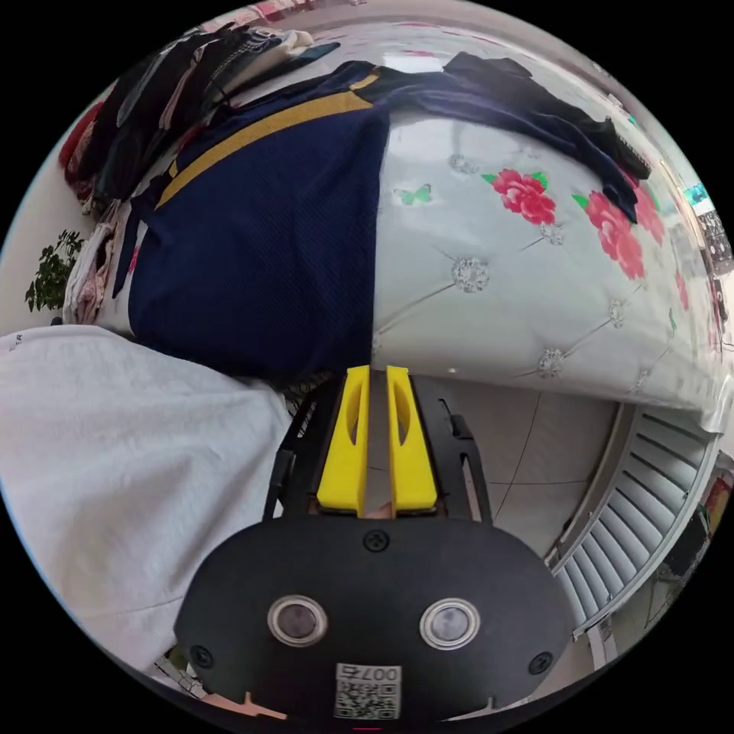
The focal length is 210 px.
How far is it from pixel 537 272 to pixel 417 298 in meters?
0.148

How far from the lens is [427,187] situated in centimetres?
19.5

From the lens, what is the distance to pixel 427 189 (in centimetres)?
19.5

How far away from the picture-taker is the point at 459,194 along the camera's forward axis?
0.189 metres

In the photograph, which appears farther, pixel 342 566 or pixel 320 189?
pixel 320 189

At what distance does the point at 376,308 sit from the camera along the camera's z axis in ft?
0.723

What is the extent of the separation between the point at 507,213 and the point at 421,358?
0.211m

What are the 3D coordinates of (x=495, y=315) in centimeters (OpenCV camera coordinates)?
(13.8, -6.0, 19.6)

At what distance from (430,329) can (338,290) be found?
10.5 cm

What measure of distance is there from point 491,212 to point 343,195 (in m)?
0.176

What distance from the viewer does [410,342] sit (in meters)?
0.225

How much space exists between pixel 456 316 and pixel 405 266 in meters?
0.074

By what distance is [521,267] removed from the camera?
183 millimetres

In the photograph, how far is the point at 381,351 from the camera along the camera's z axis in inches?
9.30

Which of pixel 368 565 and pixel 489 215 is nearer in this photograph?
pixel 368 565

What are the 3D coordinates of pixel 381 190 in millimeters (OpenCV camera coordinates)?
(20, -218, 203)

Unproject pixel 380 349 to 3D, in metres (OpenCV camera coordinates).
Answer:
(0.018, -0.026, 0.235)

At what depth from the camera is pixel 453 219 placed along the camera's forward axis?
7.61 inches

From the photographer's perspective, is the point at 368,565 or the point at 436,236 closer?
the point at 368,565

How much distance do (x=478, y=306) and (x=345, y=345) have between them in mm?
149

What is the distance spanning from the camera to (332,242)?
0.209 meters
